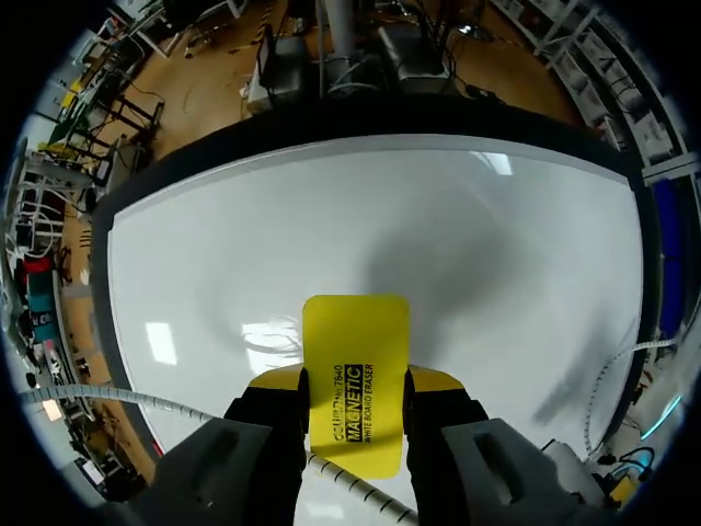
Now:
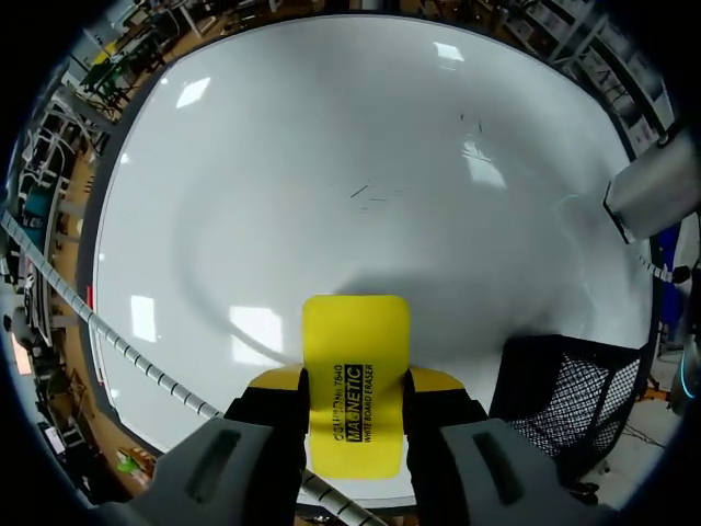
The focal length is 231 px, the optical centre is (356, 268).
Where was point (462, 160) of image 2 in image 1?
hidden
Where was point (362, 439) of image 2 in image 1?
moved
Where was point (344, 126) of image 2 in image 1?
hidden
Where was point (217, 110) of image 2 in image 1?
[200, 374]
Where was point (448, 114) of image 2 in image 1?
hidden
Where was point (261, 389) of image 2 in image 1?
on the gripper
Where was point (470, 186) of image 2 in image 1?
hidden
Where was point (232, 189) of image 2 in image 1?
hidden
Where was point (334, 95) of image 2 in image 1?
hidden
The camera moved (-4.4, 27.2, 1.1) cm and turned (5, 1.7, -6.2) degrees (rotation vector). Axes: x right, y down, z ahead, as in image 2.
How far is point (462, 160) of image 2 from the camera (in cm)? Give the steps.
Same point in image 1: hidden, so can't triangulate
Depth ≈ 15.1 cm
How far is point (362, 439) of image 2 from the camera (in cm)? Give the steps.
Same point in image 1: it moved, so can't triangulate
Depth ≈ 8.6 cm
